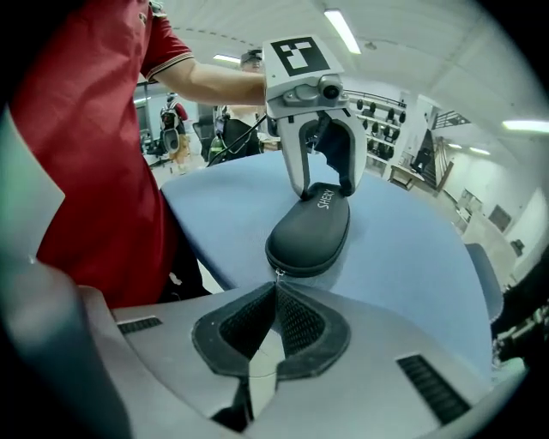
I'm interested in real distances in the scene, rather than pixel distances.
**What's the length of the vector from point (251, 241) to point (369, 130)? Round it. Spell it out.**
Three hundred sixty-seven centimetres

**What's the length of the vector from point (208, 123) to point (318, 129)? Round it. Spell it out.**
Two hundred fifty centimetres

**What's the length of the vector from point (298, 107) to point (202, 143)? Round it. Spell it out.**
Two hundred twenty-six centimetres

**How much distance separates the camera from point (318, 129)? Round it. Spell it out.**
Fifteen centimetres

**What's the distance from my viewpoint to point (298, 107)? Round it. Spell it out.**
Twelve centimetres

